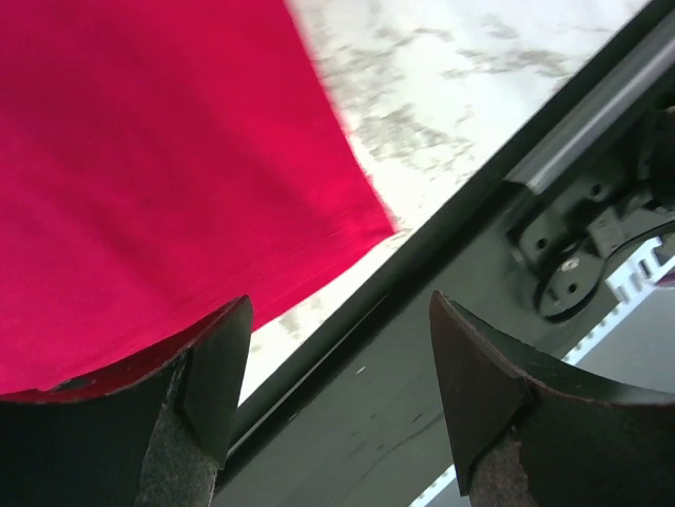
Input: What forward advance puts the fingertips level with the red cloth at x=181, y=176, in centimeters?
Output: 5.0 centimeters more.
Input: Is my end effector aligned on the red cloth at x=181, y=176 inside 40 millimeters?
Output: No
